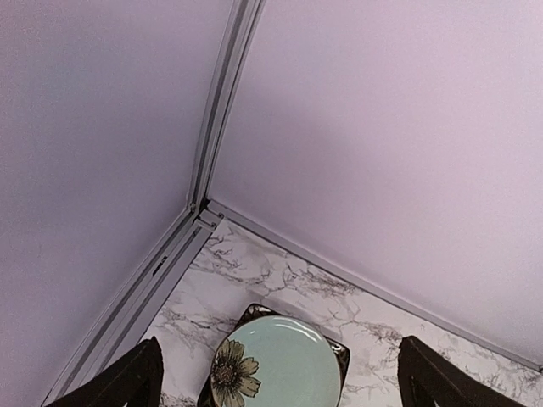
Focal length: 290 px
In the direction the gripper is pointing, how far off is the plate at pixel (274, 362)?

19.3 cm

